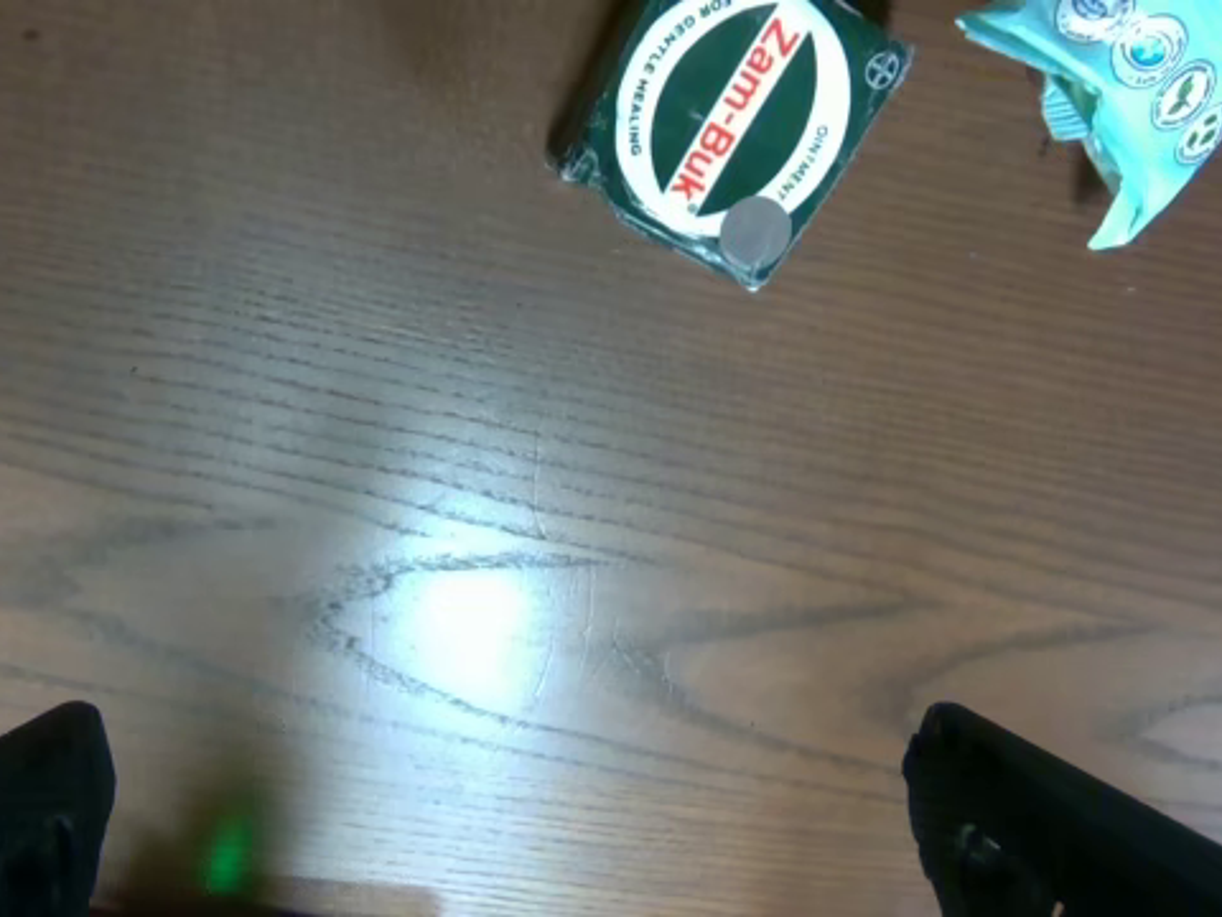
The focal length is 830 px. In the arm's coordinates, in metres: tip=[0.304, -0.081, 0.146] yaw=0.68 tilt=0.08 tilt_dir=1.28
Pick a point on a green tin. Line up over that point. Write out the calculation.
Green tin: pixel (731, 128)
Spot straight below the gripper: (467, 356)
Offset right in the image ≈ 0.062 m
Offset up in the image ≈ 0.063 m
Image right, in the arm's axes = (cos(yaw), sin(yaw)) = (cos(0.68), sin(0.68)) = (0.778, 0.629)
Image up, in the arm's axes = (-sin(yaw), cos(yaw)) = (-0.629, 0.778)
Move = offset right × image right + offset up × image up = 0.062 × (0.778, 0.629) + 0.063 × (-0.629, 0.778) = (0.009, 0.088) m
New position = tip + move = (0.304, -0.081) + (0.009, 0.088) = (0.313, 0.007) m
Length of the move = √(0.009² + 0.088²) = 0.088 m
Lined up already (within 0.02 m)? 0.088 ≥ 0.02, so no
